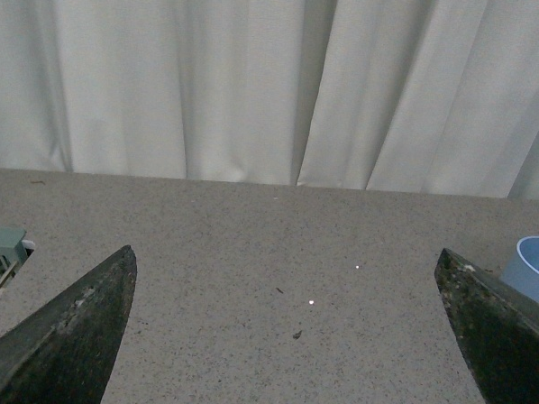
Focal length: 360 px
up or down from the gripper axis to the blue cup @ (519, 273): down
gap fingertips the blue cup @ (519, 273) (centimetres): 38.4
